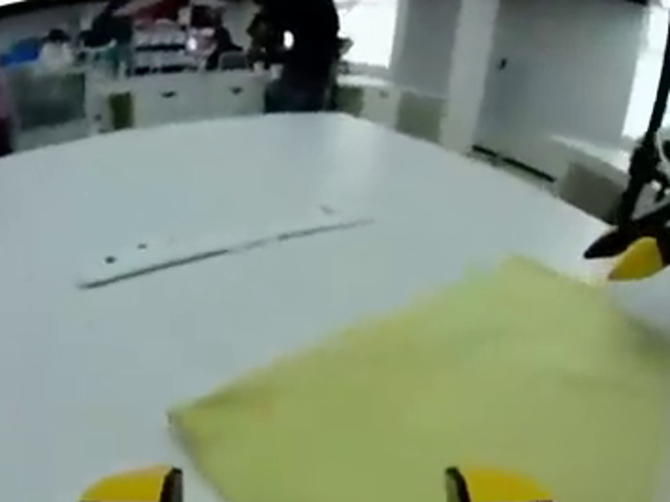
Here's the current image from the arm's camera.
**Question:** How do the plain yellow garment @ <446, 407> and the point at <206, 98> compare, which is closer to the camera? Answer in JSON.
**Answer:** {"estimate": "plain yellow garment @ <446, 407>"}

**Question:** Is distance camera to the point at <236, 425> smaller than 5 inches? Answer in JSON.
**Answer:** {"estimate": false}

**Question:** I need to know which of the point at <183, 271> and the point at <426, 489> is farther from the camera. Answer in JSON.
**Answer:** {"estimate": "point at <183, 271>"}

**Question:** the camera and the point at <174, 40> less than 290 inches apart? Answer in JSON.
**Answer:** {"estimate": true}

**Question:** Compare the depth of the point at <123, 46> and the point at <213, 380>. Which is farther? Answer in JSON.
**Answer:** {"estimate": "point at <123, 46>"}

